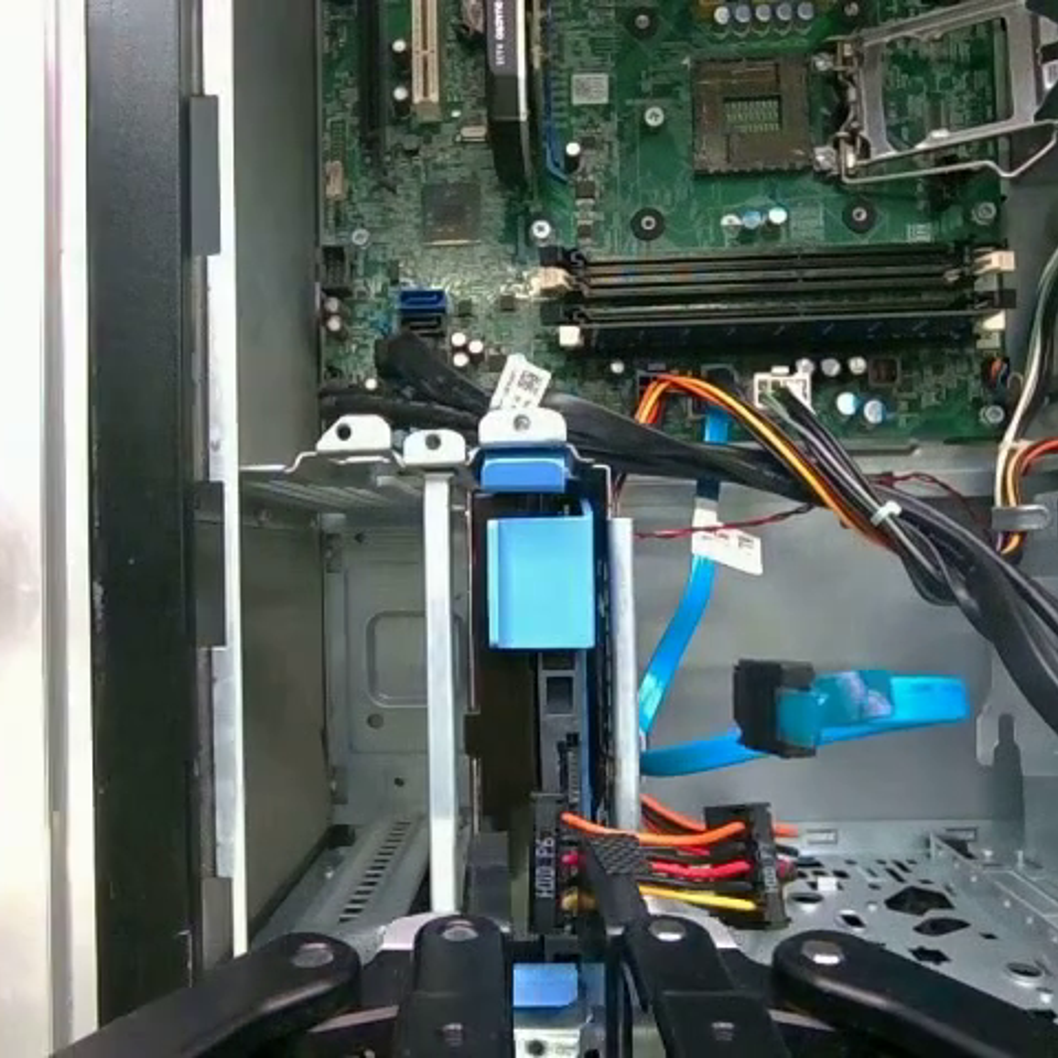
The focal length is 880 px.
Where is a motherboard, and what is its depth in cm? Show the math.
Position in the image: (594, 188)
Edge pixels: (322, 221), (999, 221)
Size in pixels = 999 - 322 = 677 px
Real size ~ 24.1 cm
Distance = focal length * real size / size in pixels = 880 * 24.1 / 677 = 31.3 cm
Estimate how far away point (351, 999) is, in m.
0.10
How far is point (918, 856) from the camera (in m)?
0.31
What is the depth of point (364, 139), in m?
0.32
